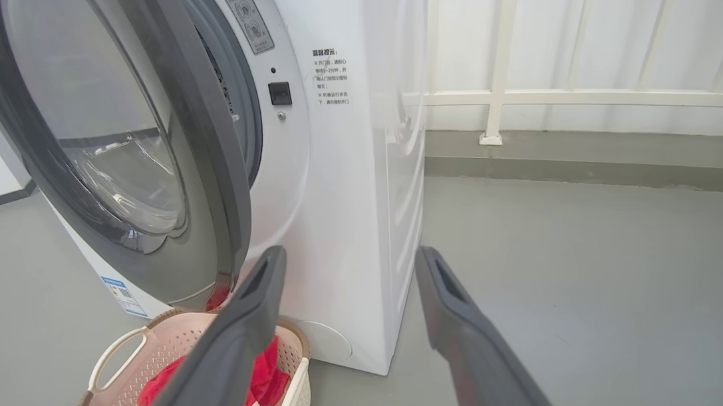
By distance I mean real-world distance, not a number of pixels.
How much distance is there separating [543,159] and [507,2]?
0.379 m

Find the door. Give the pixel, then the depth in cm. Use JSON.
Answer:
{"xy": [207, 164], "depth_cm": 20.7}

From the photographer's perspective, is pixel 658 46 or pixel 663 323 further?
pixel 658 46

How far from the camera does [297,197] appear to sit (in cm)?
35.5

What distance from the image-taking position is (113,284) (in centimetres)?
58.1

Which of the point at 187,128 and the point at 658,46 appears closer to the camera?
the point at 187,128

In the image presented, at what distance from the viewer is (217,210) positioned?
0.230m

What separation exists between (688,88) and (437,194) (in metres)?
0.652

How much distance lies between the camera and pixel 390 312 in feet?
1.442

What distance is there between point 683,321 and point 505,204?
370 mm

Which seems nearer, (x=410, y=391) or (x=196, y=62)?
(x=196, y=62)

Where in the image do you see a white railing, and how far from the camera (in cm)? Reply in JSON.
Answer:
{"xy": [500, 97], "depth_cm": 84.3}

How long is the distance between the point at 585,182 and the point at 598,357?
1.643 ft

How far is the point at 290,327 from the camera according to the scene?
0.432 meters

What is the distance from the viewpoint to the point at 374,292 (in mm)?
378

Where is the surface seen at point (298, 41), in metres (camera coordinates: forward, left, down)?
(0.264, 0.051, -0.133)

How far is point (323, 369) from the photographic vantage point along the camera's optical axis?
19.41 inches

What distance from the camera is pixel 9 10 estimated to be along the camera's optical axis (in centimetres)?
30.4

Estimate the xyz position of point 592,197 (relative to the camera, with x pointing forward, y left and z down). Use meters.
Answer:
(0.802, -0.555, -0.012)
